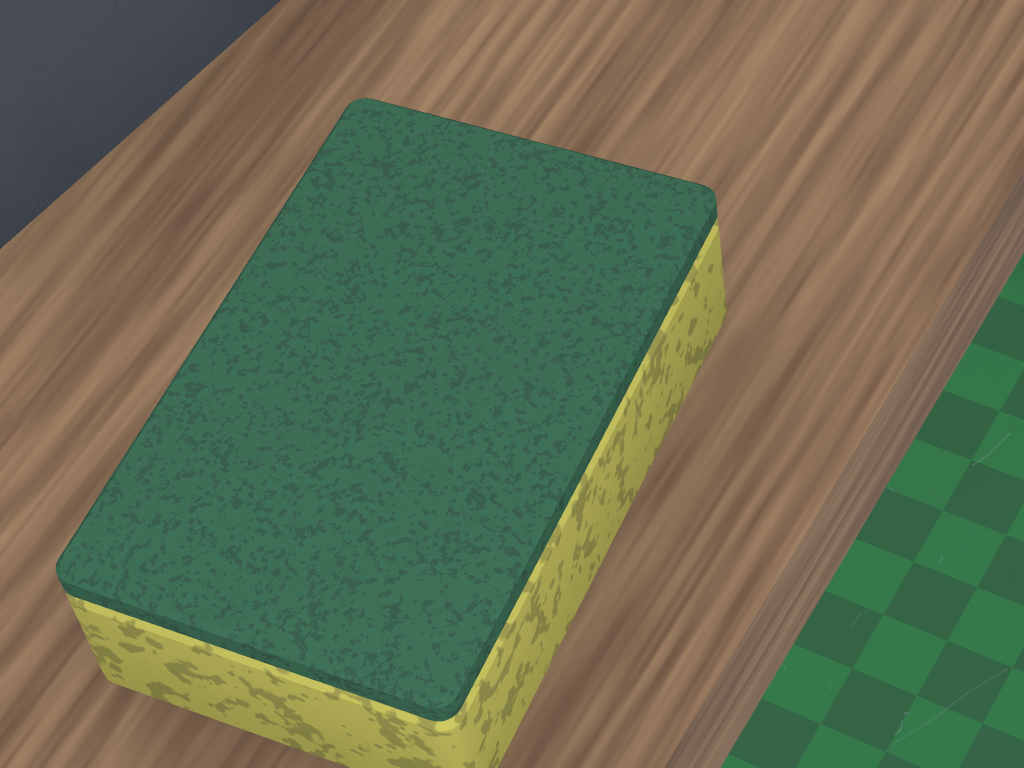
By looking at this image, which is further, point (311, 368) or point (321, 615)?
point (311, 368)

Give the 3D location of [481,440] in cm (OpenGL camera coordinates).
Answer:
(-0.5, -0.9, -43.4)

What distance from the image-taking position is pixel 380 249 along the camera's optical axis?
18.16 inches

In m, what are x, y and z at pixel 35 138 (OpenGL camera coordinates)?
(-0.090, 0.047, -0.511)

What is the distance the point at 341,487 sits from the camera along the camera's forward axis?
432mm

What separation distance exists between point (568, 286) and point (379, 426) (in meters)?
0.041

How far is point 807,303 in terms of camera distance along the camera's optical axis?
486mm

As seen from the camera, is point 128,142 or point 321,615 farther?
point 128,142

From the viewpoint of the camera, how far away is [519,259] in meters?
0.456

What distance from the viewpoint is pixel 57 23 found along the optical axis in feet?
1.644

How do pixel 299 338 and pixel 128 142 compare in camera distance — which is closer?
pixel 299 338

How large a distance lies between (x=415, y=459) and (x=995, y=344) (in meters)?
1.202

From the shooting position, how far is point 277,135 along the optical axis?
1.731 feet

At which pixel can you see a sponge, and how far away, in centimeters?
[403, 442], 43.6 centimeters

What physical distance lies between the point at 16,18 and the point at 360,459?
0.385ft

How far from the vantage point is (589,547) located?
44.7cm

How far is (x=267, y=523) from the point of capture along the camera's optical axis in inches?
16.91

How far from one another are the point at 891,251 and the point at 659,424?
0.060 m
